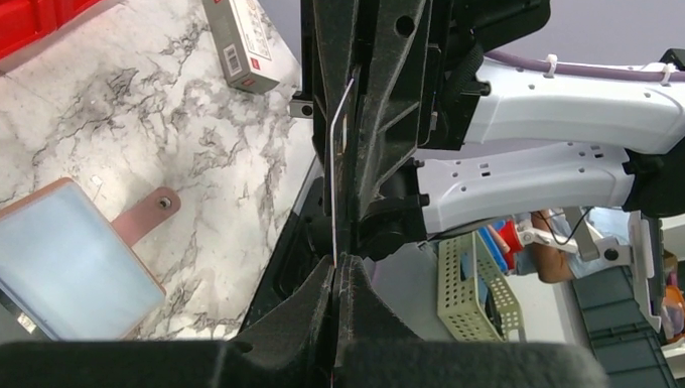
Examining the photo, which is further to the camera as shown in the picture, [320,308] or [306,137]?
[306,137]

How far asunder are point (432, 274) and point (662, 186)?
1.666 feet

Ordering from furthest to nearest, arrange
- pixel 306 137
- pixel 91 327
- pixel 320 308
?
pixel 306 137 > pixel 91 327 > pixel 320 308

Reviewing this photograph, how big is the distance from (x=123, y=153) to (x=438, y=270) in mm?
660

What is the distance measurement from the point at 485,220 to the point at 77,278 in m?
0.369

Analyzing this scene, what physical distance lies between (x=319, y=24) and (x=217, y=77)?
322 mm

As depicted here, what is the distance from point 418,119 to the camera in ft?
0.712

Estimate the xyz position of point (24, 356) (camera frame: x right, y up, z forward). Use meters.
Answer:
(-0.024, -0.012, 0.033)

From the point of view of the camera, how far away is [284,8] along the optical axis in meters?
0.645

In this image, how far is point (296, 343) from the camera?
0.075 meters

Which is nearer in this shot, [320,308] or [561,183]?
[320,308]

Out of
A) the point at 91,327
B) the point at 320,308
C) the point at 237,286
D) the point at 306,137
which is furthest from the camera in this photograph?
the point at 306,137

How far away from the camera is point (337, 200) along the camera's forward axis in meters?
0.164

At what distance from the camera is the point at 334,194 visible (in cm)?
16.3

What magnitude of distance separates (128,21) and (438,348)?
441mm

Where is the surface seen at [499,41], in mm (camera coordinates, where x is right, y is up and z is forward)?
(106, 103, 294)

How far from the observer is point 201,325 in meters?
0.344

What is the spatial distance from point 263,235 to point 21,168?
0.717ft

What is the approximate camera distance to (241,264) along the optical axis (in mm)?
406

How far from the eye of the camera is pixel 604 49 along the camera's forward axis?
0.611 meters

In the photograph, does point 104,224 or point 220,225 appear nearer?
point 104,224

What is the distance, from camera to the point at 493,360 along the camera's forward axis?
0.032 metres

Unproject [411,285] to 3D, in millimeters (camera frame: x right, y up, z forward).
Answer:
(117, -156, 734)
